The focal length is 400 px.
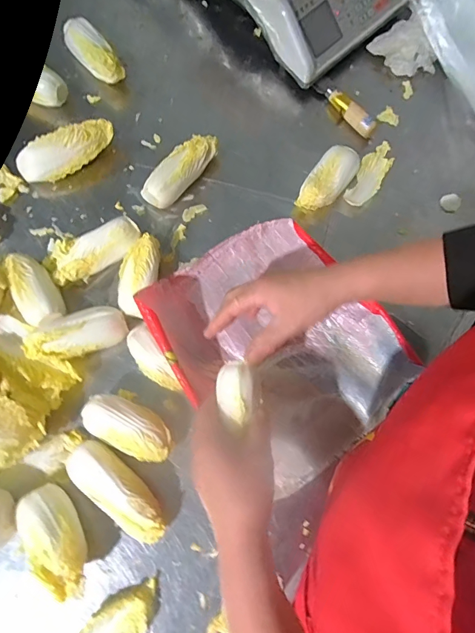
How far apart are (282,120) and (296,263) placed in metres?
0.241

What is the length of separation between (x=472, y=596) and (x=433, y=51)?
69.6 centimetres

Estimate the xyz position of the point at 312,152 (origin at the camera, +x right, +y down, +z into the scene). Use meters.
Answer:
(0.111, -0.242, 0.601)

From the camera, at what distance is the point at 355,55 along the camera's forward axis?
0.629m

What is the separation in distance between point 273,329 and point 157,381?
6.50 inches

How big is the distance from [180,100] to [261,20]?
0.543ft

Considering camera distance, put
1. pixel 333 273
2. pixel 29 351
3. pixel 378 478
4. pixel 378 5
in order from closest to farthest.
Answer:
pixel 378 478 → pixel 333 273 → pixel 29 351 → pixel 378 5

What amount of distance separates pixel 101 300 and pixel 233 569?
0.360 metres

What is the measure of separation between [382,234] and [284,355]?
0.218 metres

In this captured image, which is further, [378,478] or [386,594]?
[378,478]

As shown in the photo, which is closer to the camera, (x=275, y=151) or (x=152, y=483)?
(x=152, y=483)

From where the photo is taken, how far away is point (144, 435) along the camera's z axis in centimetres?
44.2

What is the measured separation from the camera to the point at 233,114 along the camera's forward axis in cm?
62.1

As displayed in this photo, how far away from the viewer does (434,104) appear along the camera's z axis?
0.612m

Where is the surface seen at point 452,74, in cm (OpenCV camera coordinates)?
(31.7, -35.6, 60.3)

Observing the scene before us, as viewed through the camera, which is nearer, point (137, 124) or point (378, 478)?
point (378, 478)

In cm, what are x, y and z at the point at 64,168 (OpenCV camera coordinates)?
(-23.9, -20.4, 55.9)

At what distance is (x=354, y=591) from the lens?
8.23 inches

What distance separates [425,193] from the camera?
1.898ft

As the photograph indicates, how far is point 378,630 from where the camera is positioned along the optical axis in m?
0.184

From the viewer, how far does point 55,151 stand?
21.55 inches

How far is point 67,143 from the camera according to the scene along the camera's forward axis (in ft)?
1.801

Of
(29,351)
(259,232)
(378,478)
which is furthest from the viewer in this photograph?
(259,232)
